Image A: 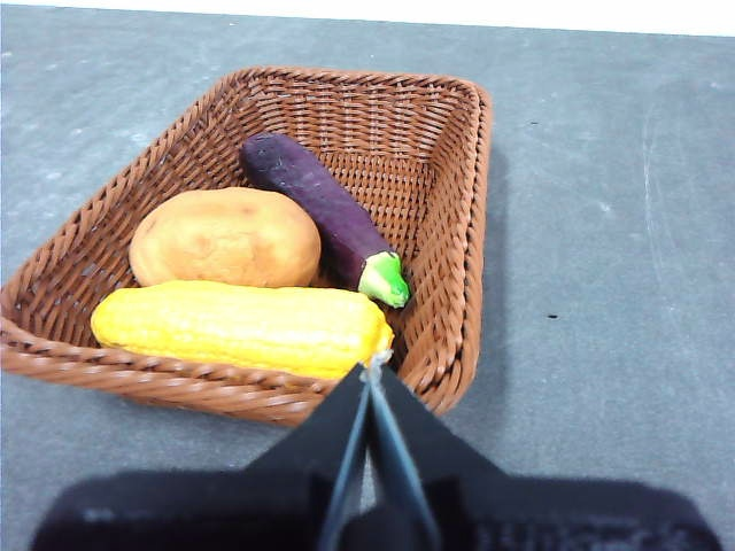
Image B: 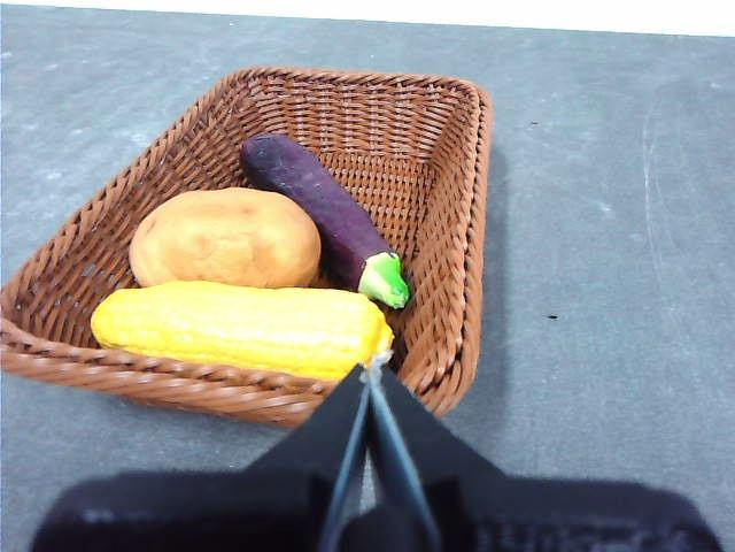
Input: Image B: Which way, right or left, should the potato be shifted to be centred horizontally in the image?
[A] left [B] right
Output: B
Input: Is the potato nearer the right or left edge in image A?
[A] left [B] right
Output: A
